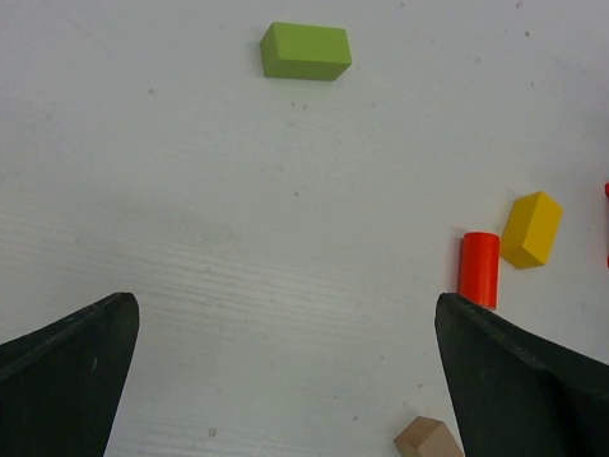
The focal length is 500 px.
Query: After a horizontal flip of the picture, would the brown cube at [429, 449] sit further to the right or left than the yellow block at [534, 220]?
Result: right
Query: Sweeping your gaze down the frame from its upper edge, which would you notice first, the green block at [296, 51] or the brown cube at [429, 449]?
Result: the green block
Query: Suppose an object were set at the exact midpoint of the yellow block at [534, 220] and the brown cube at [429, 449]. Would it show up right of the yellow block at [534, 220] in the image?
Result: no
